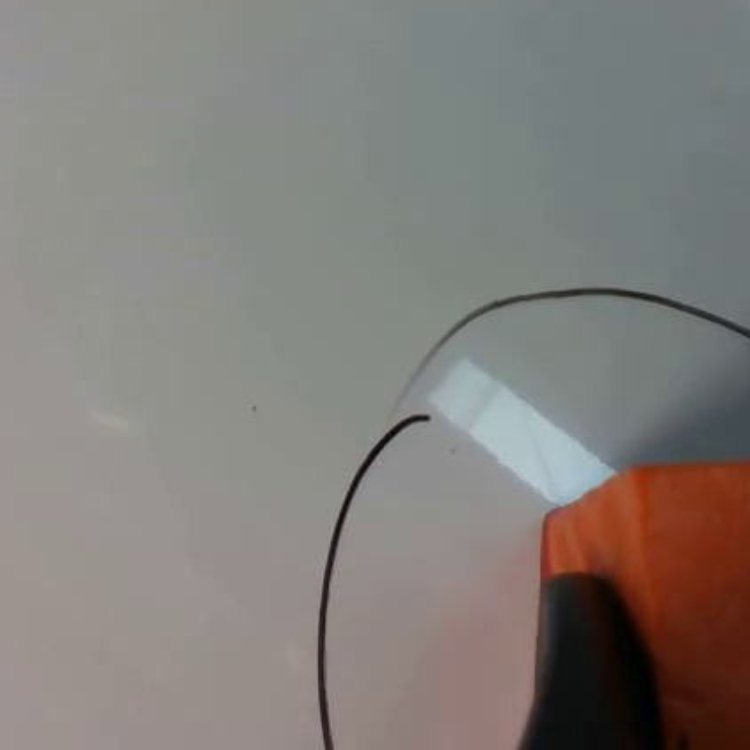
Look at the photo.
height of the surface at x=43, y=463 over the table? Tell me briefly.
It's 0.0 inches up.
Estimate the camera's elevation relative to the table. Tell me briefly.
The camera is at 8.4 inches.
